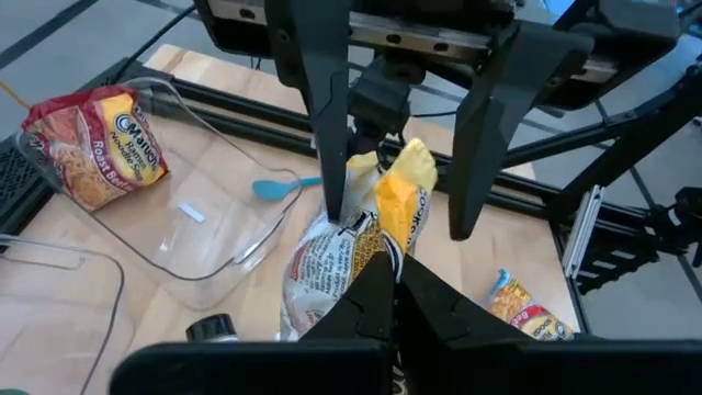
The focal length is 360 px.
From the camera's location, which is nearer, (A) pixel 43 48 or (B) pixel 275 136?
(B) pixel 275 136

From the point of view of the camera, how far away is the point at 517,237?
0.585 meters

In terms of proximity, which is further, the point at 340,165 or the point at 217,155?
the point at 217,155

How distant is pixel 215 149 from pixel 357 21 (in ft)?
1.437

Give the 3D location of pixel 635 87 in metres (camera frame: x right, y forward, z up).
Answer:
(2.585, 3.219, 1.046)

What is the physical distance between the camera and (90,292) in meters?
0.370

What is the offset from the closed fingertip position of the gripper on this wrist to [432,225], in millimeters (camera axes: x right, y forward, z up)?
(112, 441, -18)

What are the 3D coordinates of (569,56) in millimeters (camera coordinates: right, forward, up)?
(79, 128, 53)

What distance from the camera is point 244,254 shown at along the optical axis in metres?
0.442

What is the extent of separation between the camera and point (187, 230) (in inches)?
17.31

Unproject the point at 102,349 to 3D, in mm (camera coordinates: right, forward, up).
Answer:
(-246, 343, -145)

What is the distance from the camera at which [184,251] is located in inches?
16.68

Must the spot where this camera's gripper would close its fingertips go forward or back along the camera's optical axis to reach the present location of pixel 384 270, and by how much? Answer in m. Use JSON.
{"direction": "back", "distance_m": 0.019}

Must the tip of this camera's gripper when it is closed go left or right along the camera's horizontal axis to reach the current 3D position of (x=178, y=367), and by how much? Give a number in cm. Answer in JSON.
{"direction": "left", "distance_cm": 2.8}

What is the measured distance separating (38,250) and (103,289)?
8.4 cm

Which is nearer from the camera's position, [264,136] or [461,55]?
[461,55]

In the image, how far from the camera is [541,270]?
555 millimetres

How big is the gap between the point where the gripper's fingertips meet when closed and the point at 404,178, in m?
0.028

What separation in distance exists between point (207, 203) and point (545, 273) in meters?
0.513

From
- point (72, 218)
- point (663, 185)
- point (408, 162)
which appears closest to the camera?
point (408, 162)

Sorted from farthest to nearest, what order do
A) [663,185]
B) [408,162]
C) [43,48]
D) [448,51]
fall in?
[663,185] > [43,48] > [448,51] > [408,162]

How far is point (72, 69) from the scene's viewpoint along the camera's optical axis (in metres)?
1.658

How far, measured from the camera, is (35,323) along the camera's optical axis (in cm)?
34.2

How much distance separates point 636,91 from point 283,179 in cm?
386.4

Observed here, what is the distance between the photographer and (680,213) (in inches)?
24.61

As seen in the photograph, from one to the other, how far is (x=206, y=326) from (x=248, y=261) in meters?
0.107

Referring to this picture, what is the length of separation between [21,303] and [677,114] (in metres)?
0.769
